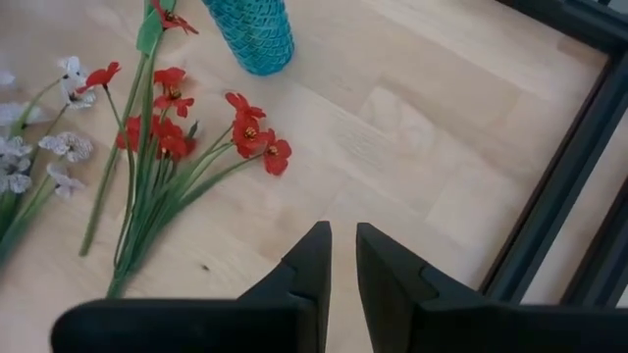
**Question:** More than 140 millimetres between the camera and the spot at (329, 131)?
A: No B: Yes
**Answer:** B

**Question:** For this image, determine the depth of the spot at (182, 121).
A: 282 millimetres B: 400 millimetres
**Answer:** A

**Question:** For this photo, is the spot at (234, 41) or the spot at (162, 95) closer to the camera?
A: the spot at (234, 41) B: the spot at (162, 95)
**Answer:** A

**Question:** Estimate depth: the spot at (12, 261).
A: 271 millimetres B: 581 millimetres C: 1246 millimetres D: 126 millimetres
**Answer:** A

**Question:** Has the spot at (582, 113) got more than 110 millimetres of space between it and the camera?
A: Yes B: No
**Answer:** A

